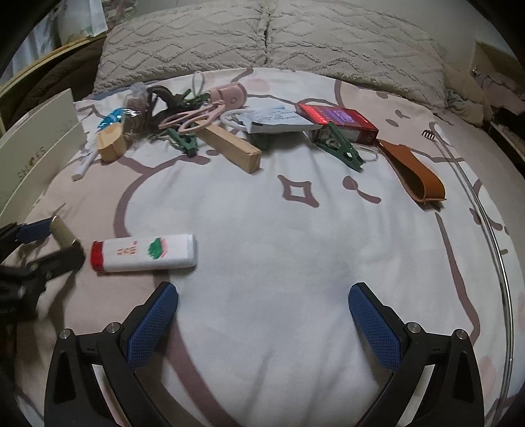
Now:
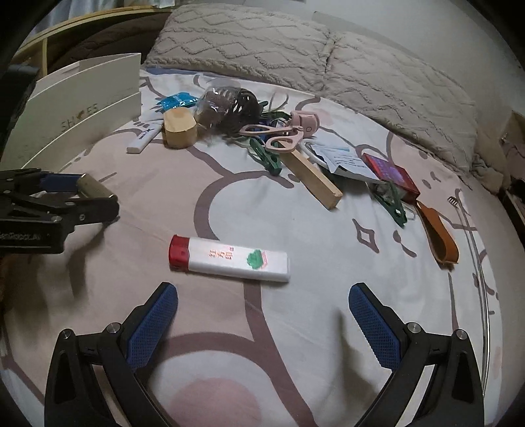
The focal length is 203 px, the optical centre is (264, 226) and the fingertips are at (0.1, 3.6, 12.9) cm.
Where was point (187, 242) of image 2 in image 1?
[101, 246]
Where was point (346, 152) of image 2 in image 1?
[278, 110]
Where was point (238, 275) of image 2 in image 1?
[145, 268]
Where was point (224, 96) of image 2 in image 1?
[139, 99]
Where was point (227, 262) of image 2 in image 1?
[131, 257]
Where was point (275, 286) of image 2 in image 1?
[184, 273]
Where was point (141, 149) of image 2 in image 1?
[83, 174]
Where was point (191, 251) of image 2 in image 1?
[104, 254]
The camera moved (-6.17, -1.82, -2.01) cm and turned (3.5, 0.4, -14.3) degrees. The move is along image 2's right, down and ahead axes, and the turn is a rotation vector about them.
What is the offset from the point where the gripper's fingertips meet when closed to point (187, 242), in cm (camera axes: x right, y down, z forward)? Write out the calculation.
Same point in image 1: (101, 246)
Lens distortion: too large to triangulate
Estimated depth ≈ 12.4 cm
Right of the camera ≈ -4.9 cm
Down from the camera ≈ 1.1 cm
Offset = (right, down, depth) - fingertips = (-4.9, 1.1, 12.4) - (0.1, 3.6, 12.9) = (-5.0, -2.5, -0.5) cm
Would the fingertips close on that exact spot? no
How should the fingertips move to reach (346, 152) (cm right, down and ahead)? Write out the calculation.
Same point in image 1: (278, 110)
Lens distortion: too large to triangulate
Estimated depth ≈ 23.2 cm
Right of the camera ≈ 10.4 cm
Down from the camera ≈ -9.4 cm
Offset = (right, down, depth) - fingertips = (10.4, -9.4, 23.2) - (0.1, 3.6, 12.9) = (10.3, -13.0, 10.3) cm
Would the fingertips close on that exact spot? no
